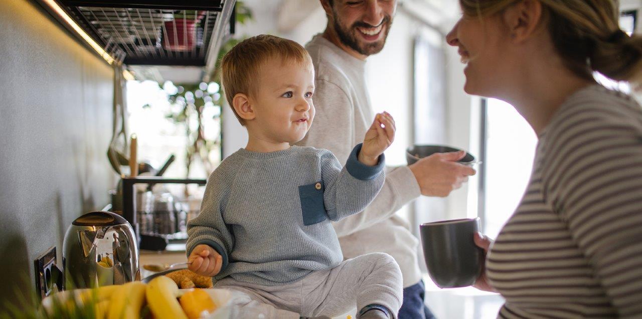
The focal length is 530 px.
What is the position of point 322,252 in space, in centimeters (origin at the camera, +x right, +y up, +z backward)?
(0, -17, -95)

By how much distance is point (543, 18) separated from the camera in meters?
0.68

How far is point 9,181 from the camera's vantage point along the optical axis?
0.89 m

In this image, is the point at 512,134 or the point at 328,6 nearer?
the point at 328,6

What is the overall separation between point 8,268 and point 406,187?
78cm

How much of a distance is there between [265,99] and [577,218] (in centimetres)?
58

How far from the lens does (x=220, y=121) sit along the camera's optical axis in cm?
493

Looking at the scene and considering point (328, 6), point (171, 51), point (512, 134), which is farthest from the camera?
point (512, 134)

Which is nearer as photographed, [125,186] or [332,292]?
[332,292]

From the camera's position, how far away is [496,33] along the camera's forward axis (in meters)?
0.72

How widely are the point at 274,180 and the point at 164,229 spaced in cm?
111

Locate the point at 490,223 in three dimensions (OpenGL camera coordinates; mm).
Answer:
(1672, -632, -5195)

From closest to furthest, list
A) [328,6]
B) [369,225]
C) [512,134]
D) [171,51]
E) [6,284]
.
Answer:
[6,284], [369,225], [328,6], [171,51], [512,134]

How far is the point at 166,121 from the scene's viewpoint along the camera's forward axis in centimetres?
504

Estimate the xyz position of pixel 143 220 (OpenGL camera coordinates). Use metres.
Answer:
(-0.64, -0.22, -1.90)

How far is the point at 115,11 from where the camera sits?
1.21 meters

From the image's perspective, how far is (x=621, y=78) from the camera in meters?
0.71

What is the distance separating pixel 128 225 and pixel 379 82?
190 inches

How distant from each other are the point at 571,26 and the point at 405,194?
577 mm

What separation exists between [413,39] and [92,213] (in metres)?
5.21

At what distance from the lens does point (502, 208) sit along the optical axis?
200 inches

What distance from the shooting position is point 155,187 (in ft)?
7.41

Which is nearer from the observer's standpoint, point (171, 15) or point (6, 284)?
point (6, 284)
